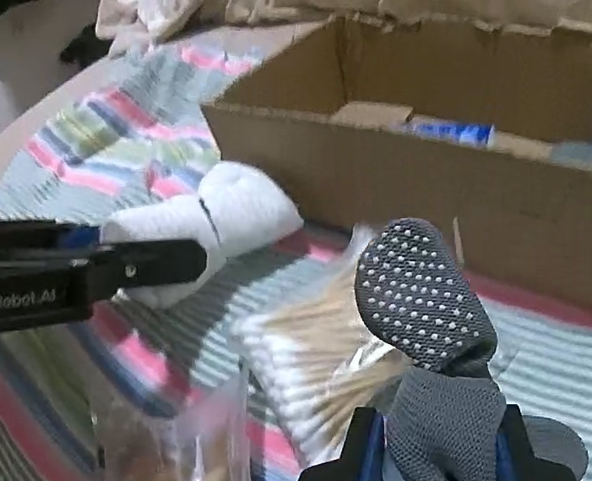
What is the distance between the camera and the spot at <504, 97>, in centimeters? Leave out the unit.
27.2
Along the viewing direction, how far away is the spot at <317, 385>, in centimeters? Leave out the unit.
17.2
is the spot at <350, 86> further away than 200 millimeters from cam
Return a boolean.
true
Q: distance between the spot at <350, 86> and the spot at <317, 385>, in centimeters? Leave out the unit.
22.8
